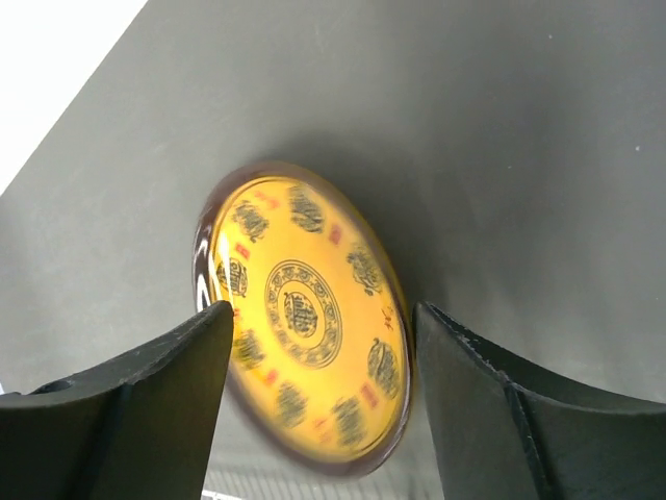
Query: Is 30 millimetres more than the distance from the fingertips to the small yellow plate seen at (303, 314)?
A: Yes B: No
Result: B
